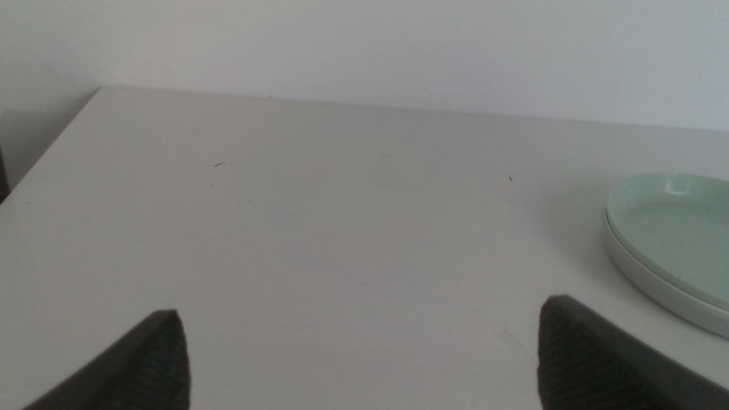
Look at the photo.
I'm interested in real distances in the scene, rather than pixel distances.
The straight-line distance between pixel [14, 404] and pixel [480, 217] is 0.35 m.
Looking through the camera, pixel [194, 390] is about 0.30 m away.
Given pixel [480, 217] and pixel [14, 404], the farther one from the lens is pixel [480, 217].
By my estimate, pixel [368, 243] is 0.43 m from the camera.
The picture puts pixel [462, 26] at a depth of 0.61 m.
Pixel [347, 37] has a depth from the camera of 0.62 m.
The camera sees pixel [5, 27] at a depth of 0.59 m.
